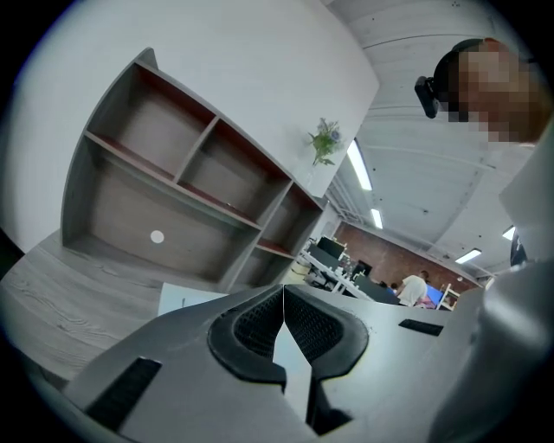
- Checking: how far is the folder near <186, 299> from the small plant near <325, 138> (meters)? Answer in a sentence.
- I get 0.73m.
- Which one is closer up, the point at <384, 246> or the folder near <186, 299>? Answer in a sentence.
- The folder near <186, 299> is nearer the lens.
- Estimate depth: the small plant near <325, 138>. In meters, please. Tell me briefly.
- Looks like 0.43m.
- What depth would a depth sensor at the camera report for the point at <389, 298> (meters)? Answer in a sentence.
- Its depth is about 1.56m.
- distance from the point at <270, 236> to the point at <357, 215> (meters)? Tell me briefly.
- 4.56m
